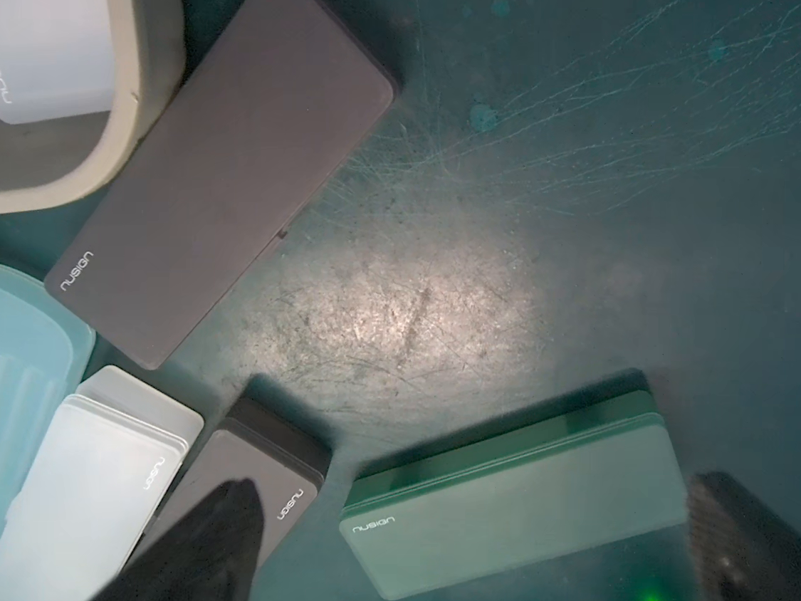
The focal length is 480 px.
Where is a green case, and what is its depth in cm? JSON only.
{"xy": [577, 482], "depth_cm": 27.0}
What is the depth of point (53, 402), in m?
0.268
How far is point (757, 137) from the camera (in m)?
0.228
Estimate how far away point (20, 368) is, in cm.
26.0
